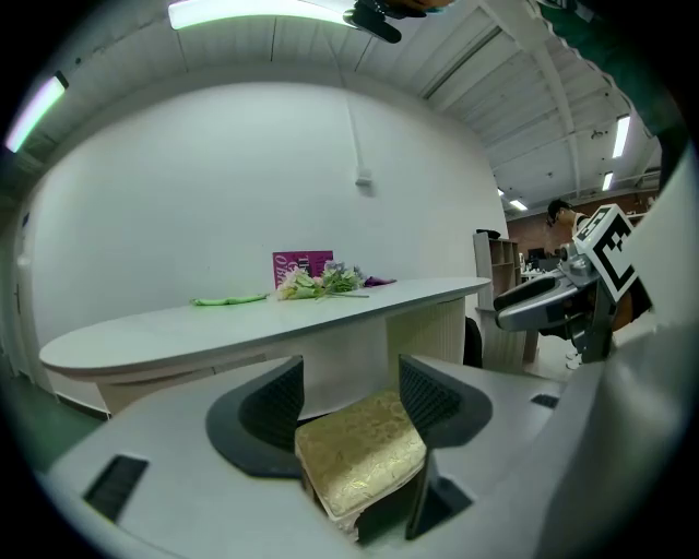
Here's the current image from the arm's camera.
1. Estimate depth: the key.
I'd need a view that shows the key, and this one doesn't.
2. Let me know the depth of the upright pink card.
0.602 meters
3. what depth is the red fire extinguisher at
I don't see the red fire extinguisher anywhere in the frame.
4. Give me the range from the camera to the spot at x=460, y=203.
1.063 meters
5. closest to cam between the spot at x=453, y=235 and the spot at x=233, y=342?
the spot at x=233, y=342
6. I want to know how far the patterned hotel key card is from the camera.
No patterned hotel key card in view, so I can't say.
